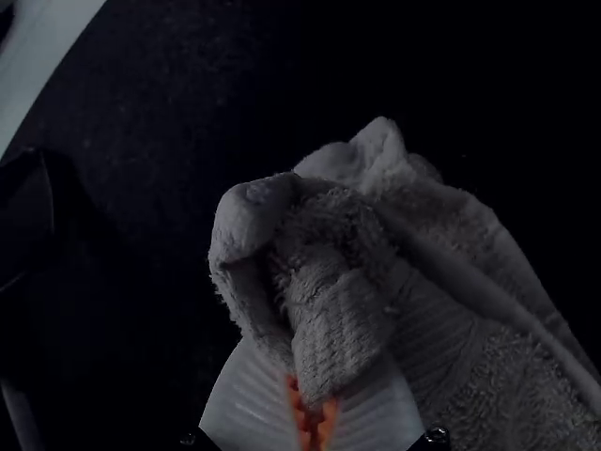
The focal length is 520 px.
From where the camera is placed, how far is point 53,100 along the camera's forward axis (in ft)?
1.23

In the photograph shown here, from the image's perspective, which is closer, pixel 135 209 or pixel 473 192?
pixel 473 192

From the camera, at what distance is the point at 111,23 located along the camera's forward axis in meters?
0.35

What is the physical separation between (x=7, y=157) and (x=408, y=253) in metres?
0.41

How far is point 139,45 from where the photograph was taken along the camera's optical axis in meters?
0.32

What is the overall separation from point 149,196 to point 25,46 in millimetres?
349

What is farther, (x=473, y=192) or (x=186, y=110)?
(x=186, y=110)

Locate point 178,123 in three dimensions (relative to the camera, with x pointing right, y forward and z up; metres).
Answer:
(-0.072, 0.277, 0.062)

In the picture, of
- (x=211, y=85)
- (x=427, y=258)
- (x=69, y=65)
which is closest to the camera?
(x=427, y=258)

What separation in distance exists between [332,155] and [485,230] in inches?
2.61

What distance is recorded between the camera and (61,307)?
1.008 feet

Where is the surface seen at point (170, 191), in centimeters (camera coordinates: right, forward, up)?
(-7.3, 26.9, 2.3)

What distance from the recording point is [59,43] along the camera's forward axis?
401 mm

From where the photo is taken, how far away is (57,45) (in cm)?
40.3

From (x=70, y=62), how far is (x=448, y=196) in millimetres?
354

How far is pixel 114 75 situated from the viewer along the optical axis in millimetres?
329

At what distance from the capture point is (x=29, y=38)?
1.509ft

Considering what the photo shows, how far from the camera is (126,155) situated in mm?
298

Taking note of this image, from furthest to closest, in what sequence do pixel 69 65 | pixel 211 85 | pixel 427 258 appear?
pixel 69 65 > pixel 211 85 > pixel 427 258

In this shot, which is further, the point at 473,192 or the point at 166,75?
the point at 166,75

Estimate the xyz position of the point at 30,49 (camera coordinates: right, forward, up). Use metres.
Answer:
(-0.299, 0.448, 0.201)

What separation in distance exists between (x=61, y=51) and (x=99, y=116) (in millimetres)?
135

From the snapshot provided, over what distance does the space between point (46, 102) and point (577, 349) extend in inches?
16.69
